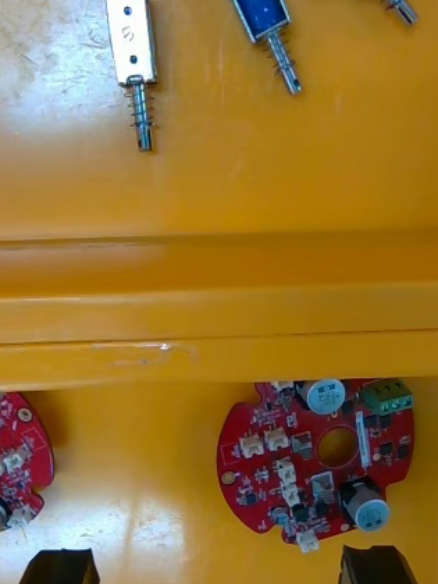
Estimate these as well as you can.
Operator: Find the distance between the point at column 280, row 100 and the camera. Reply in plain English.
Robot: The estimated depth of the point at column 280, row 100 from the camera is 208 mm.
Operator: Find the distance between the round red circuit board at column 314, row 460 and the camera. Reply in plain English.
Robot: The estimated depth of the round red circuit board at column 314, row 460 from the camera is 237 mm.
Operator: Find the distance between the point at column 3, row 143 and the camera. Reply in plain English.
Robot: The estimated depth of the point at column 3, row 143 from the camera is 209 mm.
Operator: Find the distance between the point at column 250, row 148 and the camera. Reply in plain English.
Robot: The estimated depth of the point at column 250, row 148 from the camera is 212 mm.
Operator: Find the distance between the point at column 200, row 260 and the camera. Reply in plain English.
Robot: The estimated depth of the point at column 200, row 260 from the camera is 192 mm.
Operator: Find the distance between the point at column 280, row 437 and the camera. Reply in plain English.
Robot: The estimated depth of the point at column 280, row 437 from the camera is 224 mm.
